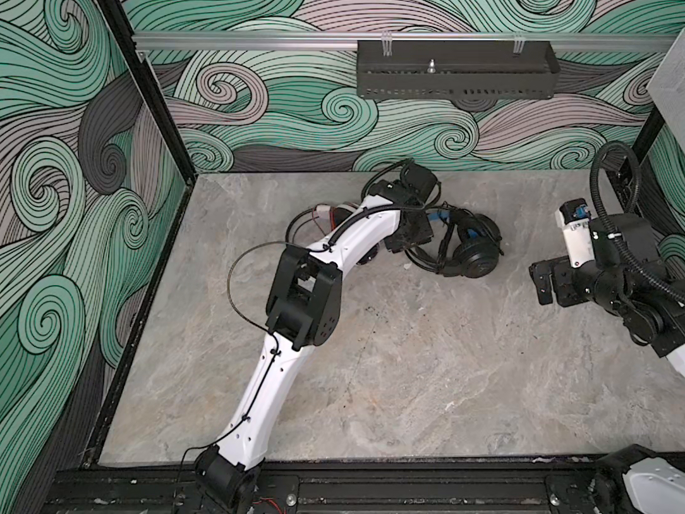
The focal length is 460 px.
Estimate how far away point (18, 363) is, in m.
0.705
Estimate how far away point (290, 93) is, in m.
1.104
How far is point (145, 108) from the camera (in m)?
1.081
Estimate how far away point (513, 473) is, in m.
0.786
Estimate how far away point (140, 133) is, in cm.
105.8
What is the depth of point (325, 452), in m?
0.797
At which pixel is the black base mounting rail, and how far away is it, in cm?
(412, 504), 76.1 cm
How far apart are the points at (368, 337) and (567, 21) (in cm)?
78.5
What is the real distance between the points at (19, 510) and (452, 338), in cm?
75.8
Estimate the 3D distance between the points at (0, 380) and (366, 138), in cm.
85.8
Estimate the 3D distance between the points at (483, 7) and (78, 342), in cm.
101.5
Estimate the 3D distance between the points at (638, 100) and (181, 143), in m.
1.163
